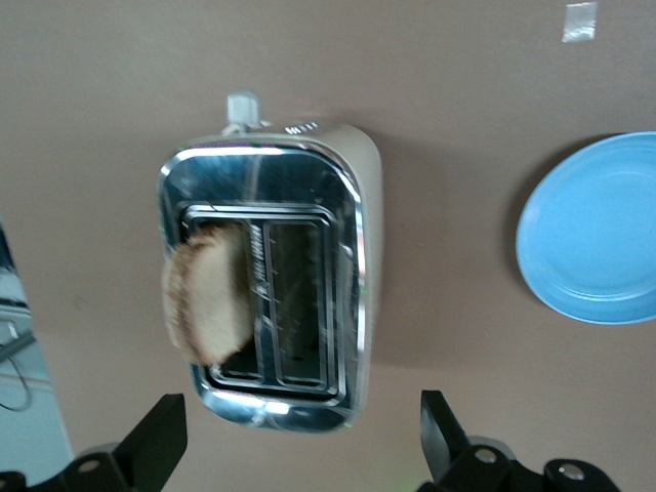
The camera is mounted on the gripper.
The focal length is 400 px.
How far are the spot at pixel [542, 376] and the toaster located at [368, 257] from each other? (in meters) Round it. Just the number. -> 0.34
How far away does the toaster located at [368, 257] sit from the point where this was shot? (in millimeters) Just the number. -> 280
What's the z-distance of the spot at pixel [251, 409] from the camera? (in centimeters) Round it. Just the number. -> 34
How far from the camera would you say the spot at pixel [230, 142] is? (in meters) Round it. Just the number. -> 0.26
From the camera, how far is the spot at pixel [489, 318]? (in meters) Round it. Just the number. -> 0.47
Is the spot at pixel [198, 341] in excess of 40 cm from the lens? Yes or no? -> no
